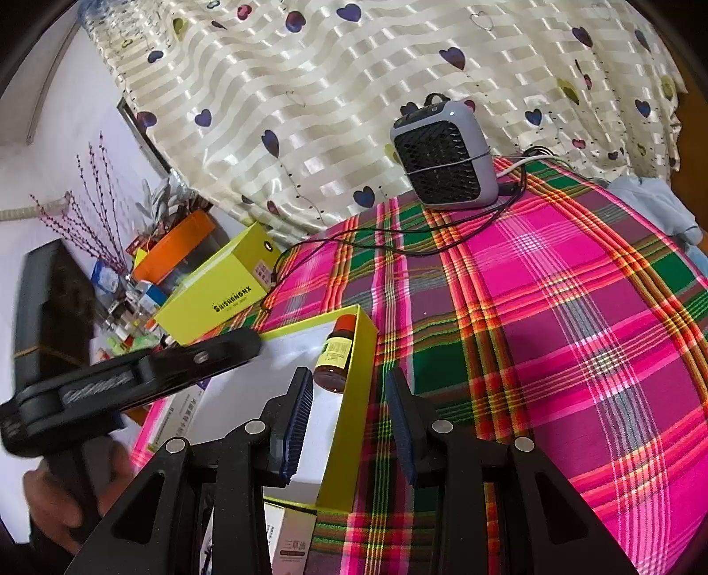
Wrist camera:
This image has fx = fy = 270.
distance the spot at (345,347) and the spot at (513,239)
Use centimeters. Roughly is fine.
19 cm
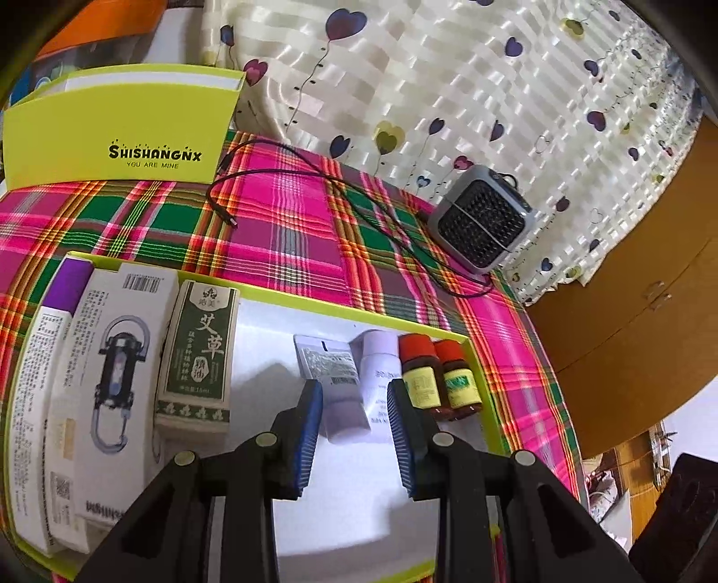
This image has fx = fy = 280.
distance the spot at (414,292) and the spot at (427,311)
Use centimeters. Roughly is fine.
2 cm
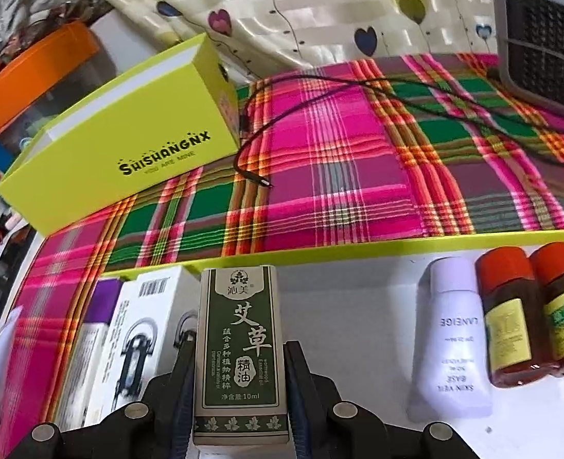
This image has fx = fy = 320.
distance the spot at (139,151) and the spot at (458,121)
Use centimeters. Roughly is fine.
28 cm
